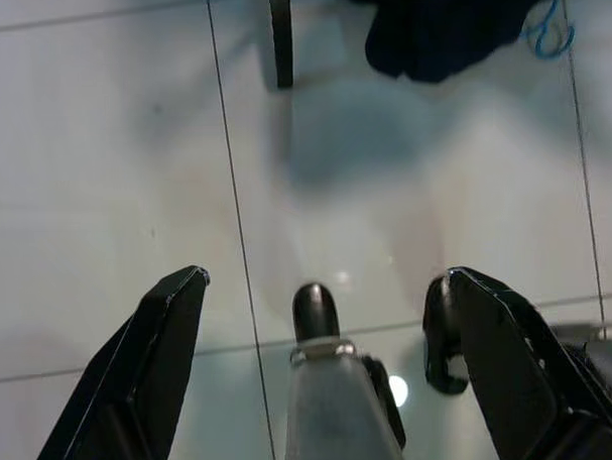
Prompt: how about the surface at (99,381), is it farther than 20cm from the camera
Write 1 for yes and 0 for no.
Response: 0

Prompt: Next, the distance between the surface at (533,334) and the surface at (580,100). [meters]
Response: 0.71

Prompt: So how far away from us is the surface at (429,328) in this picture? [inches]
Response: 23

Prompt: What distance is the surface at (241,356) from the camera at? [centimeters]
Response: 63

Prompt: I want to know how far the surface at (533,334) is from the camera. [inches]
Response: 3

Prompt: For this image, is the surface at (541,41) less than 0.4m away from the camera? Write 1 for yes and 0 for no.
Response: 0

